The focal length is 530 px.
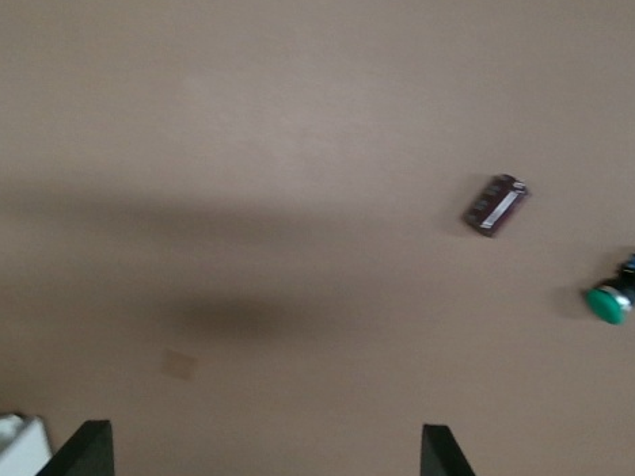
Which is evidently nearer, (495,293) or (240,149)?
(240,149)

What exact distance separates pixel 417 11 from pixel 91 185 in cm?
31.4

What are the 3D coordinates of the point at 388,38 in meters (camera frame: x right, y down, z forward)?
(0.060, -0.170, 0.449)

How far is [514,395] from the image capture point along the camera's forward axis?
0.507 metres

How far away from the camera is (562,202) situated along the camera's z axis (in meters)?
0.484

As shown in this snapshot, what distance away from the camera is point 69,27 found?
424mm

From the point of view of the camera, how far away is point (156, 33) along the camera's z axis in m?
0.431

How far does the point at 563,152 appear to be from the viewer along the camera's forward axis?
47.7 centimetres

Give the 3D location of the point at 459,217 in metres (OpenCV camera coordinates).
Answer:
(0.128, -0.018, 0.477)

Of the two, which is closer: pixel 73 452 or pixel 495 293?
pixel 73 452

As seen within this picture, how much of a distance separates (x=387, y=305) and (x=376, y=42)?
9.11 inches

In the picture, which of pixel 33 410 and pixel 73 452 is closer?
pixel 73 452

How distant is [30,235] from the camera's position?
44.5cm

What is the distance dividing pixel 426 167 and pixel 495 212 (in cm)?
7.1

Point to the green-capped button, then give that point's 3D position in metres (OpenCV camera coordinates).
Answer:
[628, 289], at (0.281, 0.047, 0.476)

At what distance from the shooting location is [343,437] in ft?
1.634

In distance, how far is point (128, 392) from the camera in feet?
1.551

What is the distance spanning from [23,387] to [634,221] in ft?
1.906

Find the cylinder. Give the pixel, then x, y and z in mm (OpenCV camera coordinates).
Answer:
[494,205], at (152, -28, 454)
